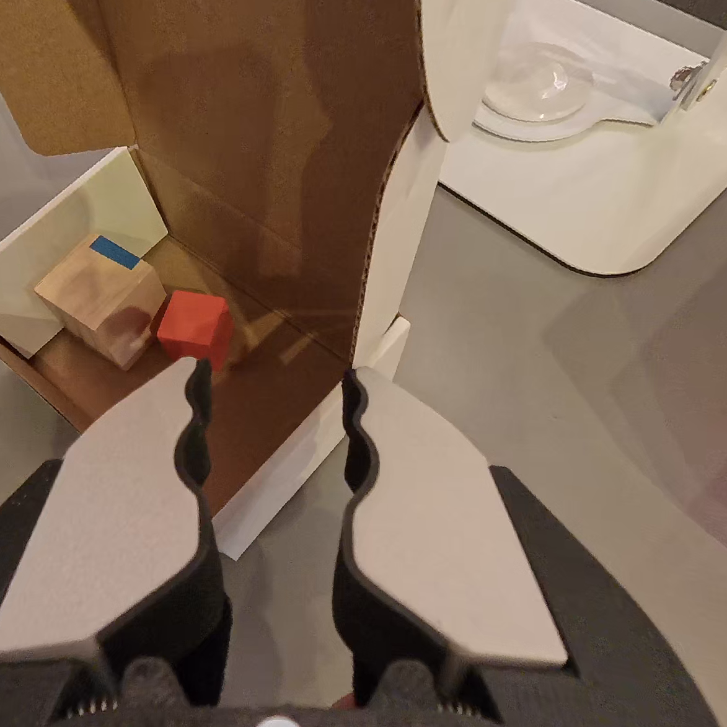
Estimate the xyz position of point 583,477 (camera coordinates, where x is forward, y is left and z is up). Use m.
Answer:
(0.221, -0.088, -0.049)

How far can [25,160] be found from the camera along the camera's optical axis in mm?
290

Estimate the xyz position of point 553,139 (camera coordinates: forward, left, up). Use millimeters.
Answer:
(301, -97, 117)

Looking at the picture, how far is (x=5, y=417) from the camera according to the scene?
21.3 centimetres

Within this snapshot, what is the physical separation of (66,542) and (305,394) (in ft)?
0.53

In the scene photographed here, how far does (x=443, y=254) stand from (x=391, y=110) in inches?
5.68

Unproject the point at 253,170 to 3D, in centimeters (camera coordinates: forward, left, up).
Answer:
(18.0, 4.0, 6.8)

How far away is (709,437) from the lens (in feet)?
0.77

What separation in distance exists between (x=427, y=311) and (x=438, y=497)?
17.6 centimetres

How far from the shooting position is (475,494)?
0.09 metres

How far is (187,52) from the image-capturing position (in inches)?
6.40

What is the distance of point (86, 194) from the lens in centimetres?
21.2

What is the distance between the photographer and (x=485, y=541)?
3.11 inches

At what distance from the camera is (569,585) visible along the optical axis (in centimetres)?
7.4

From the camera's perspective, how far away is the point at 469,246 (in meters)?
0.28
